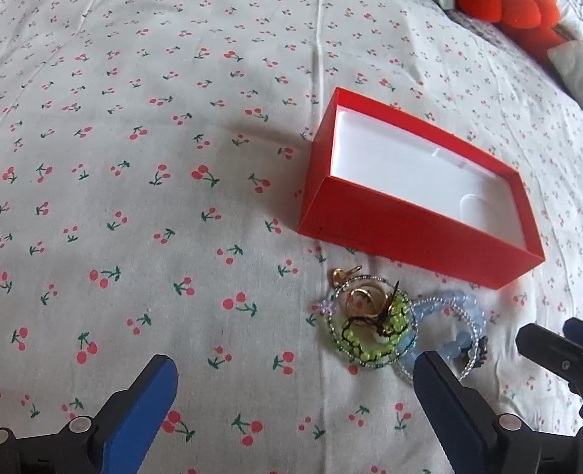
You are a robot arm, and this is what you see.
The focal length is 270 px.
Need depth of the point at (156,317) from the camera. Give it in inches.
Approximately 6.3 inches.
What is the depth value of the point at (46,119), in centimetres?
The camera is 20.1 centimetres from the point at (46,119).
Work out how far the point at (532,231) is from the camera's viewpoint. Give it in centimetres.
I'd say 20.3 centimetres.
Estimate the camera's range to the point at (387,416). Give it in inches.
That's 6.4 inches.
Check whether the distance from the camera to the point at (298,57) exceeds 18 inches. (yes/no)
no
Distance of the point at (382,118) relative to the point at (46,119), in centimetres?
About 28.0 centimetres.
